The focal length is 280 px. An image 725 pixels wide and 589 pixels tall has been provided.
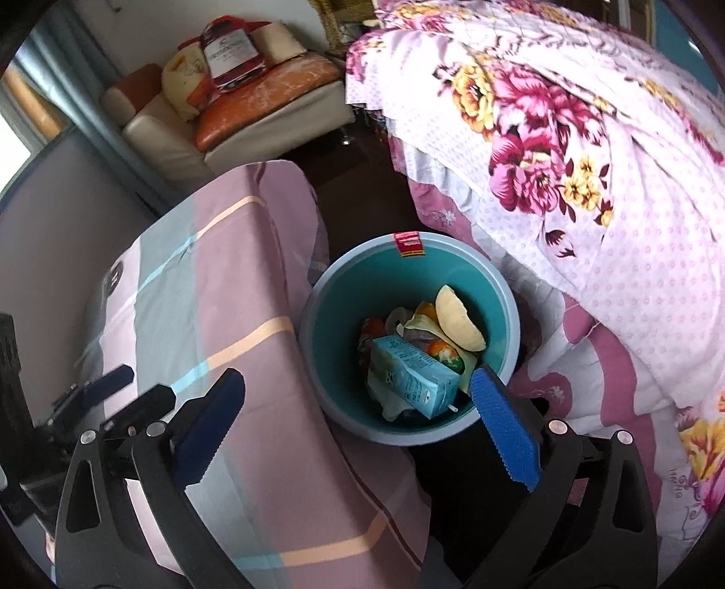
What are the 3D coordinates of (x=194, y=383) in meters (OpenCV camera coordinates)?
(-0.176, 0.097, 0.251)

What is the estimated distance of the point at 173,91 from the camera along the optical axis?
0.83 metres

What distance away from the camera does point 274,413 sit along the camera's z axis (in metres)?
0.22

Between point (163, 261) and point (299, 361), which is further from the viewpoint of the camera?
point (163, 261)

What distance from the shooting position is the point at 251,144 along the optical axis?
3.073 feet

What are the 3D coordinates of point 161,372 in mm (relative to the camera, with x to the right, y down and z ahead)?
(-243, 99, 272)

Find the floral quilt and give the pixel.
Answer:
[589, 136]

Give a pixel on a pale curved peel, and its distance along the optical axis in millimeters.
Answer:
[457, 322], 318 millimeters

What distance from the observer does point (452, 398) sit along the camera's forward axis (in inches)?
10.97

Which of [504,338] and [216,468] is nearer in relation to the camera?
[216,468]

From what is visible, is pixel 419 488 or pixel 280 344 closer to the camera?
pixel 280 344

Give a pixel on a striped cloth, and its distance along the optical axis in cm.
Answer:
(217, 308), 28.3 cm

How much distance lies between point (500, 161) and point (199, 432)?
1.087 ft

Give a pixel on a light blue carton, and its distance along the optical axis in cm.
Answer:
(412, 376), 29.9 cm

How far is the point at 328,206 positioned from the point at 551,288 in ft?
3.00

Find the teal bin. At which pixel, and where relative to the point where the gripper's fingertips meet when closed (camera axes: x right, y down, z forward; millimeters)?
(505, 295), offset (150, -34, 129)

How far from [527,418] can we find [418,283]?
329 millimetres

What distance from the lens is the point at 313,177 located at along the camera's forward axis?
115.1 centimetres

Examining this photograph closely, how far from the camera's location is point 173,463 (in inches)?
2.10

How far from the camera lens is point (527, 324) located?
1.332 feet

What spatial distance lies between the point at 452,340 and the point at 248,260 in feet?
0.88

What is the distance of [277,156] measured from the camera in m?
1.04
